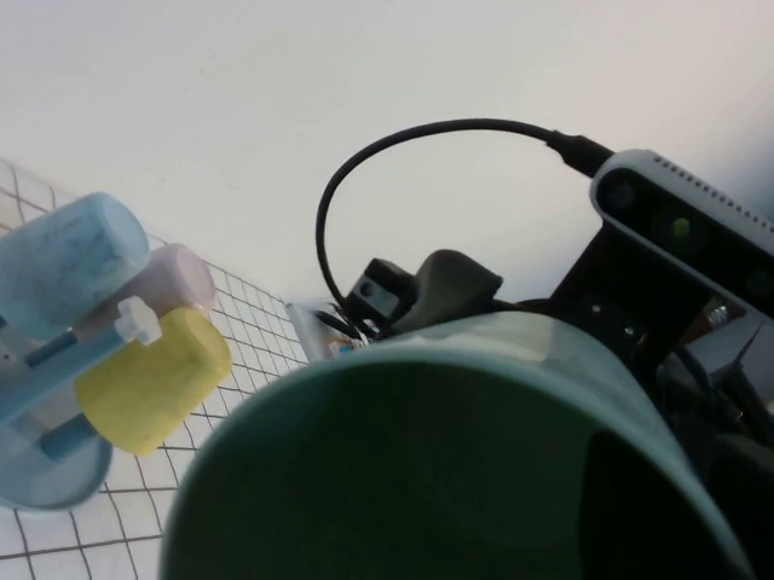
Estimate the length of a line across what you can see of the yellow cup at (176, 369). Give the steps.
Actual size ≈ 10.1 cm
Edge pixels: (96, 428), (222, 336)
Size in pixels = sqrt((222 - 96)^2 + (428 - 336)^2) = 156 px
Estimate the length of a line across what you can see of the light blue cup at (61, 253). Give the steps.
Actual size ≈ 6.6 cm
Edge pixels: (40, 217), (93, 308)
Size in pixels = sqrt((93 - 40)^2 + (308 - 217)^2) = 105 px
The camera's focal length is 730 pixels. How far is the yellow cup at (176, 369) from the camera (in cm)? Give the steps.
Depth = focal length * actual size / size in pixels = 730 * 10.1 / 156 = 47.3 cm
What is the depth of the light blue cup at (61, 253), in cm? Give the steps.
Depth = focal length * actual size / size in pixels = 730 * 6.6 / 105 = 45.9 cm
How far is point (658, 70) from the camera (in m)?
1.041
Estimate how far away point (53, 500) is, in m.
0.506
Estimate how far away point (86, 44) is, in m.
0.614
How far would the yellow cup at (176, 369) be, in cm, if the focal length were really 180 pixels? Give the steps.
Depth = focal length * actual size / size in pixels = 180 * 10.1 / 156 = 11.7 cm
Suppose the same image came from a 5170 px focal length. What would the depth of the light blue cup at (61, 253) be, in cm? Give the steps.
Depth = focal length * actual size / size in pixels = 5170 * 6.6 / 105 = 325.0 cm
